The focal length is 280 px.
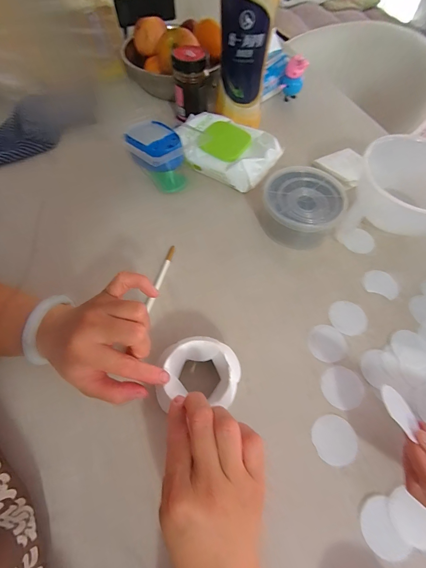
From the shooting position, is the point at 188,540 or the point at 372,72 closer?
the point at 188,540

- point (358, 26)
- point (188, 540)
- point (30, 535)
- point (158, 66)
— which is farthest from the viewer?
point (358, 26)

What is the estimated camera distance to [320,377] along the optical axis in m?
0.343

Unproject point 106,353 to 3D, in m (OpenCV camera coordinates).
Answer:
(-0.094, 0.062, 0.251)

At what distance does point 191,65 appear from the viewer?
0.474 metres

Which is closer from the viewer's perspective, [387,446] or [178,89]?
[387,446]

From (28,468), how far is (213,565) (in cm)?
20.0

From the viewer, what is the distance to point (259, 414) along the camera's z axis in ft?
1.059

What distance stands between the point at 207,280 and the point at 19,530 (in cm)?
30.6

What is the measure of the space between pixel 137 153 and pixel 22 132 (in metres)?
0.285

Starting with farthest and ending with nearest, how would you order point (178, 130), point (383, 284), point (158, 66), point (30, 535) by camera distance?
point (158, 66)
point (178, 130)
point (383, 284)
point (30, 535)

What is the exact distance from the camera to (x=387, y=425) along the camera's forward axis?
32.1cm

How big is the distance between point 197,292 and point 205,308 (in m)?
0.026

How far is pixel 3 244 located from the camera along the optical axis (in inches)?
32.43

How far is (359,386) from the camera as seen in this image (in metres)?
0.337

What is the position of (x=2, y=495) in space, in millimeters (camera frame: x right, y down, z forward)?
(-188, 188, 252)

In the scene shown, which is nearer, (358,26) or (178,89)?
(178,89)

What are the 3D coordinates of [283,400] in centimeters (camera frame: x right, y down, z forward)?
(8.3, 13.7, 33.1)

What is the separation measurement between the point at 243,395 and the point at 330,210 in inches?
10.88

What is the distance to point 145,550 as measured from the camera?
26.5cm

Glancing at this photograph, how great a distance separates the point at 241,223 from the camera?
17.76 inches

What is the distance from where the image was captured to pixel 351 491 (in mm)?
290

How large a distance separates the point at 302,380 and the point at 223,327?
11.4 centimetres
